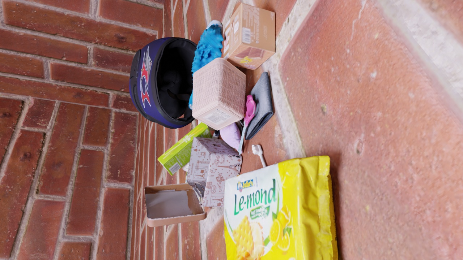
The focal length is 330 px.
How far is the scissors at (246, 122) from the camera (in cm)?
69.7
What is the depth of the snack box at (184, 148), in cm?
90.2
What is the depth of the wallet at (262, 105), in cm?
68.5
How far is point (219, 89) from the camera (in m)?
0.641
